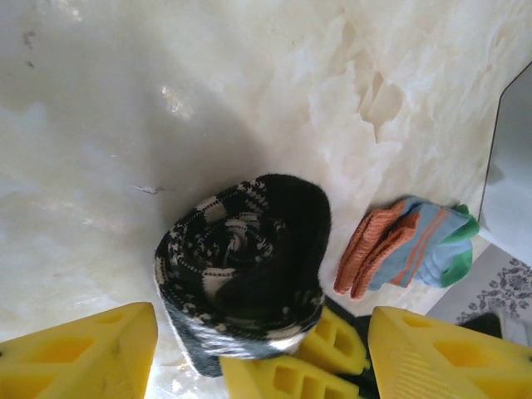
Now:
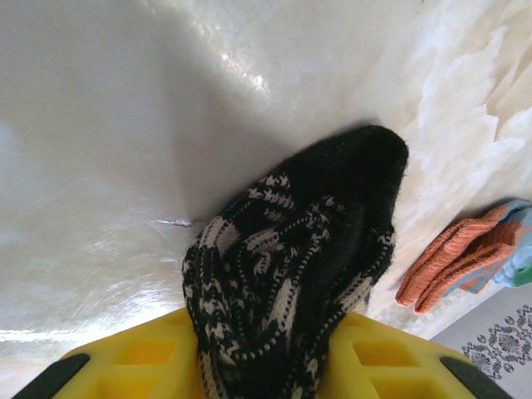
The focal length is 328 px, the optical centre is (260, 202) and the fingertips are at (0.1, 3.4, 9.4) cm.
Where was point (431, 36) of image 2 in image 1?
[305, 64]
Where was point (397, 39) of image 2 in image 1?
[282, 65]
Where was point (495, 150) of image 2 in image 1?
[380, 151]
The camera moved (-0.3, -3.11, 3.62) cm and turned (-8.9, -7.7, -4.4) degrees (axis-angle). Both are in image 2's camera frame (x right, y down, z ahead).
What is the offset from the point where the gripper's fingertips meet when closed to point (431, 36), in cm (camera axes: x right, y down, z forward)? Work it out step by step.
In image 1: (305, 64)
Lens distortion: small
With the camera's turn undone = (305, 64) rotated by (8.9, 7.7, 4.4) degrees = (371, 0)
Disparity in x = 371 - 431 = -60 px
Pixels from centre = 371 - 260 = 111 px
Depth = (focal length * move right - pixels from centre * move ahead) / disparity = (328 * (-0.3) - 111 * 3.62) / (-60) = (-98.4 - 401.82) / (-60) = -500.22 / (-60) = 8.3 cm
Right of the camera = (x - centre x) * depth / focal length = (431 - 260) * 8.3 / 328 = 4.3 cm
Down from the camera = (y - centre y) * depth / focal length = (36 - 202) * 8.3 / 328 = -4.2 cm
Offset = (right, down, depth) - fingertips = (4.3, -4.2, 8.3) - (0.1, 3.4, 9.4) = (4.2, -7.6, -1.1) cm
Between the fingers? no
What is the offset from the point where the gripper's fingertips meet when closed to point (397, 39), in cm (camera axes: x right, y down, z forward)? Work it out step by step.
In image 1: (282, 65)
Lens distortion: small
With the camera's turn undone = (282, 65) rotated by (8.9, 7.7, 4.4) degrees = (345, 1)
Disparity in x = 345 - 397 = -52 px
Pixels from centre = 345 - 260 = 85 px
Depth = (focal length * move right - pixels from centre * move ahead) / disparity = (328 * (-0.3) - 85 * 3.62) / (-52) = (-98.4 - 307.7) / (-52) = -406.1 / (-52) = 7.8 cm
Right of the camera = (x - centre x) * depth / focal length = (397 - 260) * 7.8 / 328 = 3.3 cm
Down from the camera = (y - centre y) * depth / focal length = (39 - 202) * 7.8 / 328 = -3.9 cm
Offset = (right, down, depth) - fingertips = (3.3, -3.9, 7.8) - (0.1, 3.4, 9.4) = (3.2, -7.3, -1.6) cm
Between the fingers? no
